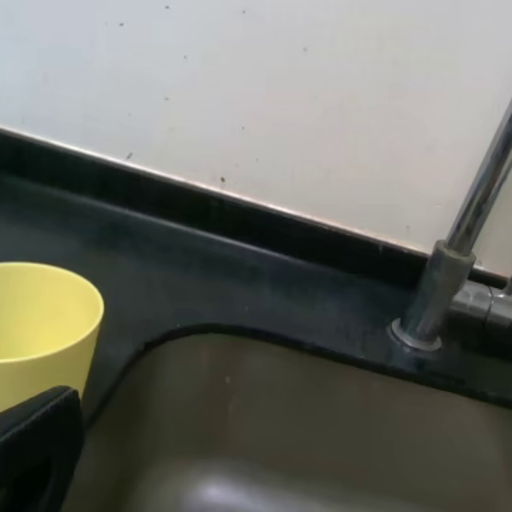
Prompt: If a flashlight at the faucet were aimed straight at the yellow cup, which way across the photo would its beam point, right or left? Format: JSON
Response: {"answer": "left"}

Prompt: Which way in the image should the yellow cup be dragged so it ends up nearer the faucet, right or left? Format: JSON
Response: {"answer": "right"}

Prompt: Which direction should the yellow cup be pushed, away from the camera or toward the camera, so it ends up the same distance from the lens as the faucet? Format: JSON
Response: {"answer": "away from the camera"}

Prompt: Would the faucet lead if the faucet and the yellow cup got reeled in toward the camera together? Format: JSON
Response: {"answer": "no"}

